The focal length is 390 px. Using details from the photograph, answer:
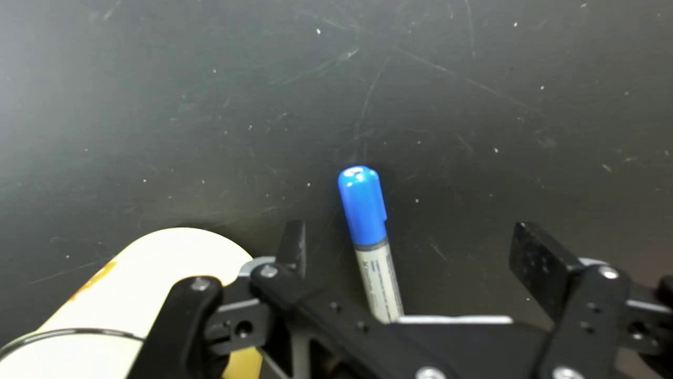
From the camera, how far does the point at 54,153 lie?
0.618ft

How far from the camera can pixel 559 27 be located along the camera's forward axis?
175mm

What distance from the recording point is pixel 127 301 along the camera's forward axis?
138 millimetres

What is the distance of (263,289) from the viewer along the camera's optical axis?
0.107 metres

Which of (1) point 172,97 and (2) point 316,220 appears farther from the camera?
(2) point 316,220

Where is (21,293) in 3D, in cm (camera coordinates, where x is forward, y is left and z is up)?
(21.6, 17.7, -5.7)

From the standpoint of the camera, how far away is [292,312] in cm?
9.4

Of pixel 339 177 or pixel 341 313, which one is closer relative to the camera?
pixel 341 313

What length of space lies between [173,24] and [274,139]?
66 mm

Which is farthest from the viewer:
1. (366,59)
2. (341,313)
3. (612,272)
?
(366,59)

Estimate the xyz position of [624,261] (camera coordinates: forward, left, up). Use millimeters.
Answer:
(221, -163, -40)

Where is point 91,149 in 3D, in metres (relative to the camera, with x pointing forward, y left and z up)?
(0.188, 0.121, 0.020)

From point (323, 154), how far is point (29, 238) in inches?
6.39

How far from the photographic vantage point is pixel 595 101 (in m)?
0.188

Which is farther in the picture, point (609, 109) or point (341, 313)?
point (609, 109)

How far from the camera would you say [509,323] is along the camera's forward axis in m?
0.097

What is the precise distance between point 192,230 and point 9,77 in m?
0.106

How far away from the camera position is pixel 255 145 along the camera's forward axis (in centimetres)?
19.0

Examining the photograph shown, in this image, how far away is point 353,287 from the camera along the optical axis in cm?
22.1

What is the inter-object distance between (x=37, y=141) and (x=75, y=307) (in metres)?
0.097

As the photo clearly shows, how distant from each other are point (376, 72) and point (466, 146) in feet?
0.191

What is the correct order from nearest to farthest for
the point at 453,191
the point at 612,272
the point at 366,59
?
the point at 612,272 < the point at 366,59 < the point at 453,191

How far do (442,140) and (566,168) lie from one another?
0.067 meters
